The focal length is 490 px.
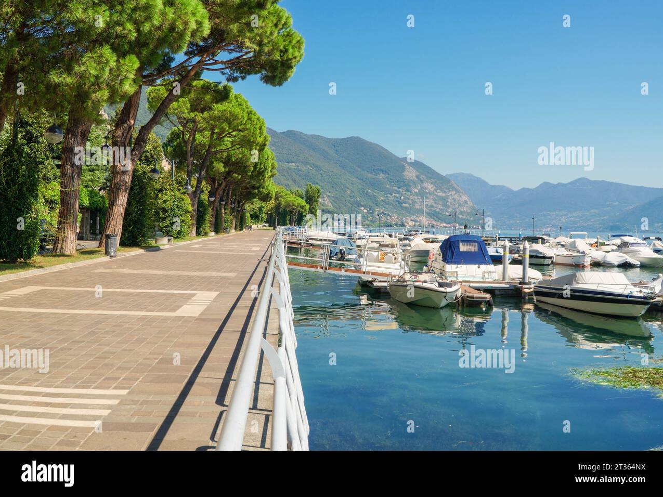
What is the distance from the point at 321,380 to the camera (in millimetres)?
10407

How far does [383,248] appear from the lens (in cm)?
3324

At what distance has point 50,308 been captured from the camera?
8784 mm

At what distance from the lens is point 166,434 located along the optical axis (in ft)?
12.5

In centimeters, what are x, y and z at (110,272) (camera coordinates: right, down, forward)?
(-638, 70, 1428)

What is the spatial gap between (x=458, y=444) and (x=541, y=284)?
1665 cm

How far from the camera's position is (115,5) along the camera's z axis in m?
13.1

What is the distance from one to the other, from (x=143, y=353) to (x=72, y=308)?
3.57m

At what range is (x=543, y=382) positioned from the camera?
11.1m

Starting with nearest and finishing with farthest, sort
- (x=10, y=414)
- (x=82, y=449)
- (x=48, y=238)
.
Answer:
(x=82, y=449) < (x=10, y=414) < (x=48, y=238)

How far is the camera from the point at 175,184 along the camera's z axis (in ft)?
99.0

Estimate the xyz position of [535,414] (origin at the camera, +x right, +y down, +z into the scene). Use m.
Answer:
(3.70, 3.01, 8.95)

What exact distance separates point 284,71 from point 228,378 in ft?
62.3

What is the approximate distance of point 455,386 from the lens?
1033 centimetres

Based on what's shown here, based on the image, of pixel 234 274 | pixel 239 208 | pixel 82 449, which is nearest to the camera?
pixel 82 449

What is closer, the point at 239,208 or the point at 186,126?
the point at 186,126

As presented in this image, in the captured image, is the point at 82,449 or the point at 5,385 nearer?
the point at 82,449

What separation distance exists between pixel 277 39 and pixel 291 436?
20.7 metres

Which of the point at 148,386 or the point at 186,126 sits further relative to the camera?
the point at 186,126

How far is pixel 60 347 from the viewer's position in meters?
6.30

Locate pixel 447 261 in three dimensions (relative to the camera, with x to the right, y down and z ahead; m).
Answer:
(6.31, 0.72, 26.74)

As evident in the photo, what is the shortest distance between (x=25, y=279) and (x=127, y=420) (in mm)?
10073
